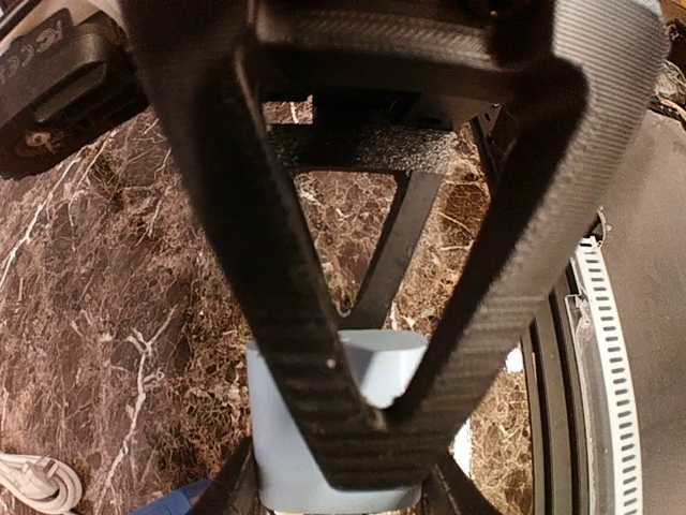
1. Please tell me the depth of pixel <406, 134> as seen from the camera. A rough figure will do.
Around 110 mm.
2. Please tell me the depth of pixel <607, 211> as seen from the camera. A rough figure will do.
Around 364 mm.
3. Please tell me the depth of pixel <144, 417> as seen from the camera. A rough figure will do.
Around 260 mm.
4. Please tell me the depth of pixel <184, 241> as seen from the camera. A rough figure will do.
Around 345 mm.
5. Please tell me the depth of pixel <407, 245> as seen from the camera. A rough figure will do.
Around 113 mm.
